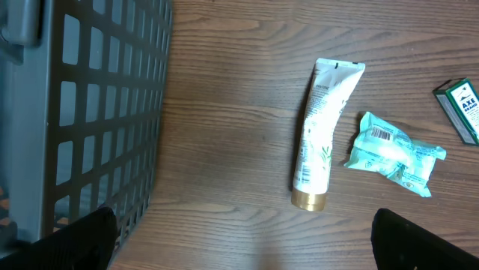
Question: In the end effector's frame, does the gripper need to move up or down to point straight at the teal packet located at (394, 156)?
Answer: Down.

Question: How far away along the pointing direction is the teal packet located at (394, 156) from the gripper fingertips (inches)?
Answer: Around 8.1 in.

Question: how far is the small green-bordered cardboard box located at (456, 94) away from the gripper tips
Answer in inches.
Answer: Around 14.8 in.

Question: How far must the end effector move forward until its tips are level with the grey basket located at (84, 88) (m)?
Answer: Around 0.080 m.

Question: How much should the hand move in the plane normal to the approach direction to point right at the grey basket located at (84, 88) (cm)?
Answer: 9.9 cm left / 3.1 cm up.

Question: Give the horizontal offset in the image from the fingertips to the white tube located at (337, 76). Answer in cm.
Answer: 12.4 cm right.

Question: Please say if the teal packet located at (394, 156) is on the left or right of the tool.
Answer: Right.

